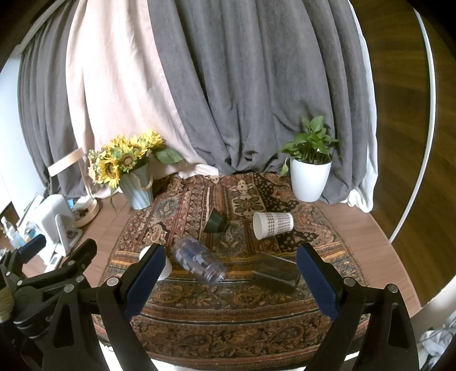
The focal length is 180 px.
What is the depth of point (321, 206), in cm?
53.5
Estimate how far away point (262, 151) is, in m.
0.571
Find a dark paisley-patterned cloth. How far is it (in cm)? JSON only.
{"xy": [233, 325], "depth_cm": 26.4}
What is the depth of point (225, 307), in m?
0.298
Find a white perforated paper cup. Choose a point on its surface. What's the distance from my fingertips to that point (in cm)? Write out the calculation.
Where the fingertips would meet: pixel (231, 244), depth ≈ 12.9 cm
White perforated paper cup: pixel (268, 224), depth ≈ 41.4 cm
Forward = object depth - fingertip depth = 41.4 - 12.9 = 28.5 cm
Right of the fingertips ≈ 9.1 cm
Down from the fingertips ≈ 3.3 cm
Straight-line distance = √(forward² + right² + down²) = √(28.5² + 9.1² + 3.3²) = 30.1 cm
